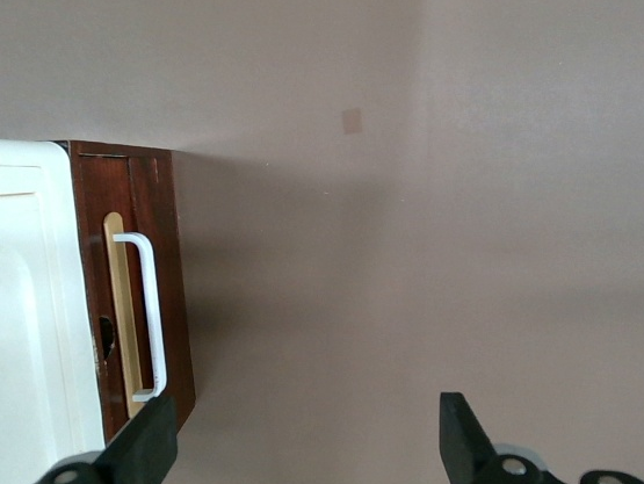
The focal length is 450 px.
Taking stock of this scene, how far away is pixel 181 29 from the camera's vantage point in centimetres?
55.2

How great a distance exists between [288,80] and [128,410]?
40.8cm

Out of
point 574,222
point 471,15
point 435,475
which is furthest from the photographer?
point 435,475

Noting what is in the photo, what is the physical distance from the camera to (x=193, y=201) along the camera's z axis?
587 millimetres

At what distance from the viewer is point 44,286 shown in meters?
0.341

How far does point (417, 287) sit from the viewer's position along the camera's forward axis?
0.590m

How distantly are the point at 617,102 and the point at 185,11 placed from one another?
542 mm

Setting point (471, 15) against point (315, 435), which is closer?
point (471, 15)

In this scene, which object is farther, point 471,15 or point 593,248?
point 593,248

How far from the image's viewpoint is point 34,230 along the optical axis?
332 millimetres

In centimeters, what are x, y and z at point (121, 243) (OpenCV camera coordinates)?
(-19.3, 0.1, 43.9)

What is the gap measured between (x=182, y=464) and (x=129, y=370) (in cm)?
28.3

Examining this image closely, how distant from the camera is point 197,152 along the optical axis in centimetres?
57.6

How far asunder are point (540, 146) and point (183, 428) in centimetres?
61.3

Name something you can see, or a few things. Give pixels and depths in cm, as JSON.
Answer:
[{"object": "handle", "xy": [147, 310], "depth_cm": 44.2}]

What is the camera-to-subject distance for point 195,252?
0.599 m

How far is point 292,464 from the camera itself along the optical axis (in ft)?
2.119

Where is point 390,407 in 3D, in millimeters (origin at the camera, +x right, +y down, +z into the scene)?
(95, 230, 622)
